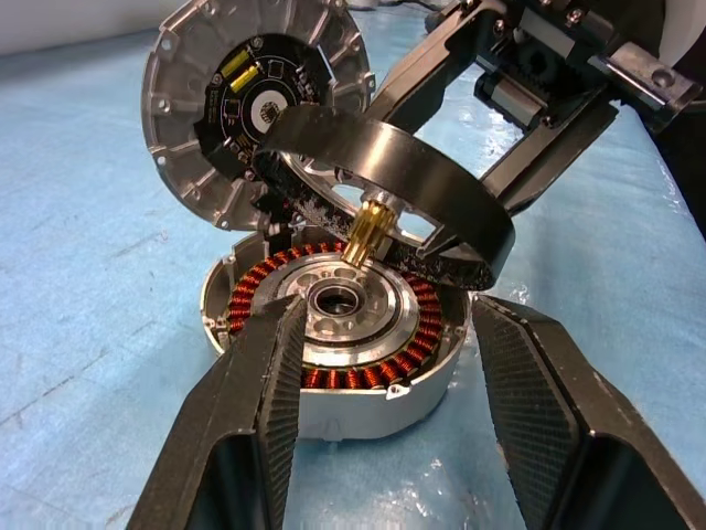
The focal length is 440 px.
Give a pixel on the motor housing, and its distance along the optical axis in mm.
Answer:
(330, 330), 145 mm

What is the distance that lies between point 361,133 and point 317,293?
2.69 inches

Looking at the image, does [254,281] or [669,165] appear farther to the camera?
[669,165]

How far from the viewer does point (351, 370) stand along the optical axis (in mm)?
134

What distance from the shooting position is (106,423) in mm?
144

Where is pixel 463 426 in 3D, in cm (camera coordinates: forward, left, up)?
(15.2, -3.9, -5.5)

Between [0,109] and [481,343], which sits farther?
[0,109]

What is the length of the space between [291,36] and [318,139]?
61 millimetres

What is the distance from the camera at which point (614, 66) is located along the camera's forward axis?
11.6 centimetres

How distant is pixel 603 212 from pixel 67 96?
0.450 meters

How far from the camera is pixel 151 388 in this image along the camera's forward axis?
15.5cm

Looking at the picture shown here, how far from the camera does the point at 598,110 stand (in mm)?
125

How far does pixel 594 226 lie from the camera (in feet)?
0.852

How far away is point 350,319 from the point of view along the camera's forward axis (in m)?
0.148

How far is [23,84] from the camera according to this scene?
40.2 centimetres

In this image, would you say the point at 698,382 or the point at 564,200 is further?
the point at 564,200

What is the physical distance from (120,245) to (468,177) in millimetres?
188

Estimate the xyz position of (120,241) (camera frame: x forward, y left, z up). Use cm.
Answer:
(22.4, 12.0, 1.5)
